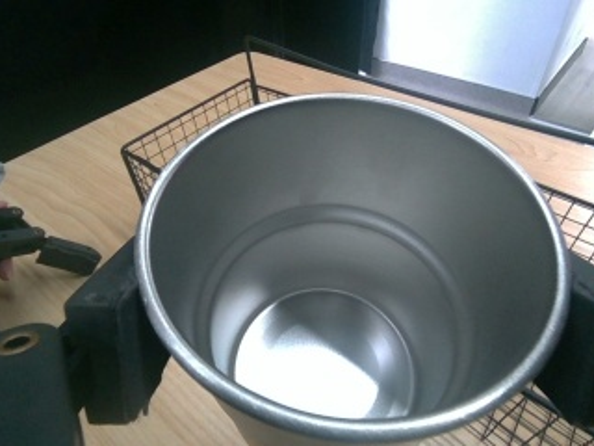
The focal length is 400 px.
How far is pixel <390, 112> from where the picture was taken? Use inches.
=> 3.8 inches
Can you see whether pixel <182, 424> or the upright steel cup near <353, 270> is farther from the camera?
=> Pixel <182, 424>
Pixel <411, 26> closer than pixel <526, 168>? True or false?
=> False
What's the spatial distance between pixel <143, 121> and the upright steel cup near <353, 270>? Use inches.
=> 17.6 inches
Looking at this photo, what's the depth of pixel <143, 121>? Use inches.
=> 19.7 inches
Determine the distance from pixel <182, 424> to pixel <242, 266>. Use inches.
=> 6.6 inches
